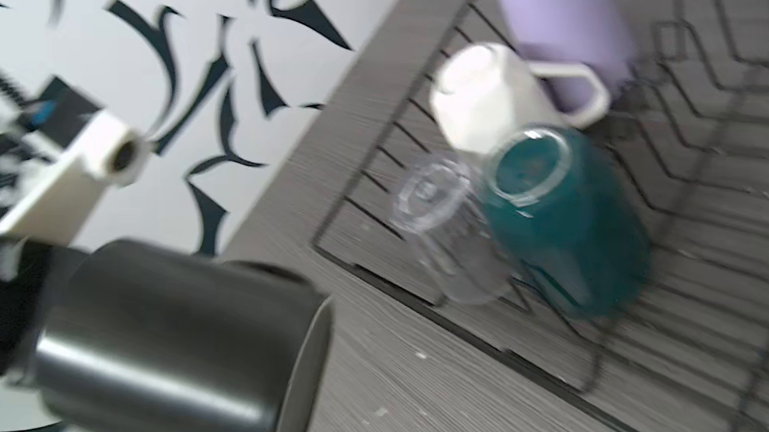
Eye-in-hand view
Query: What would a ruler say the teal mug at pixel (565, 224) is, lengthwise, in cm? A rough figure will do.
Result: close to 12 cm
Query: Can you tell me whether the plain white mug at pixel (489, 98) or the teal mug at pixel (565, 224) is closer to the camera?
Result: It's the teal mug.
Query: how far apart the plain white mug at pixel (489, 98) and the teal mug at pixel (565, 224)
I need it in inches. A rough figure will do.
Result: Close to 4 in.
